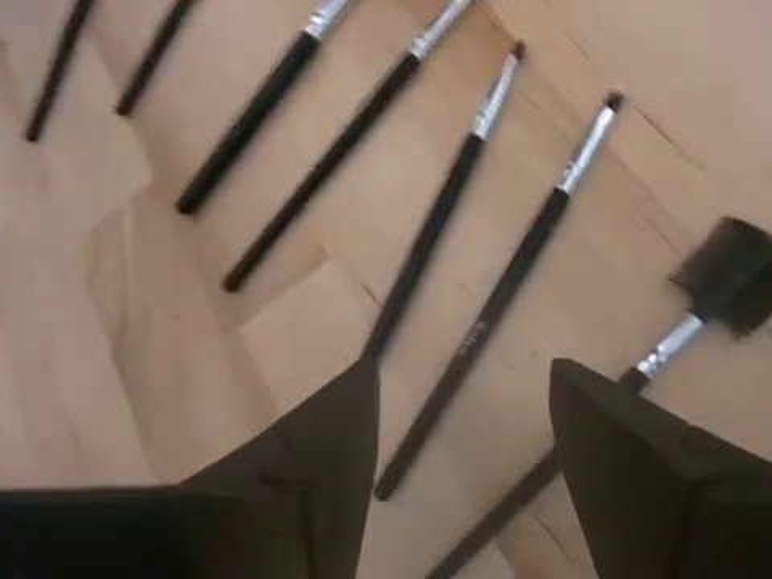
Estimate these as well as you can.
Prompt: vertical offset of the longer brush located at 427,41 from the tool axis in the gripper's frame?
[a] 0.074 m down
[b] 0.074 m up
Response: [b] 0.074 m up

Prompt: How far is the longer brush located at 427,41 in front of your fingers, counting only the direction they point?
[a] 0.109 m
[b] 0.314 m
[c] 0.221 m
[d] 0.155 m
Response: [a] 0.109 m

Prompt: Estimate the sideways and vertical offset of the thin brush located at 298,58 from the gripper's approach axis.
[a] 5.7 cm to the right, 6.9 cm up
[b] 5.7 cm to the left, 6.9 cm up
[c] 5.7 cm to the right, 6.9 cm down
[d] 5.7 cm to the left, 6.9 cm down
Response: [b] 5.7 cm to the left, 6.9 cm up

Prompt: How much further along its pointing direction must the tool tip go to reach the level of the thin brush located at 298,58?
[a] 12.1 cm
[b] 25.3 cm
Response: [a] 12.1 cm

